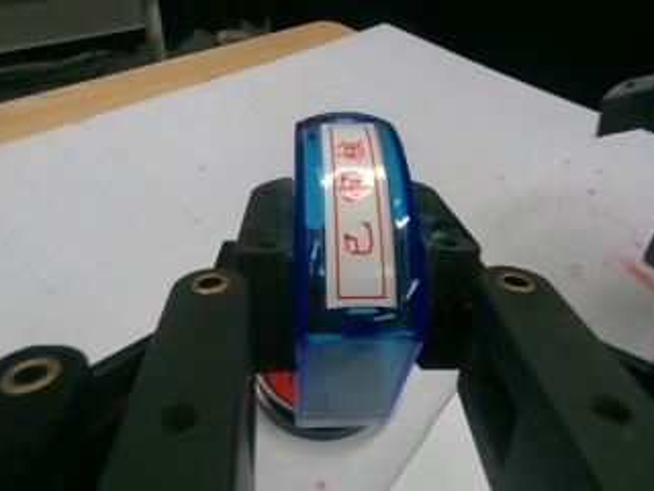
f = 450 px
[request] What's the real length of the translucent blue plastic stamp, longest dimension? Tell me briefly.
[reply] I'd guess 7.5cm.
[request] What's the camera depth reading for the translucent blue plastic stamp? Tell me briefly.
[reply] 8.4cm or so.
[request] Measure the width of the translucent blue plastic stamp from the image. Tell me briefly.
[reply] Somewhere near 2.5cm.
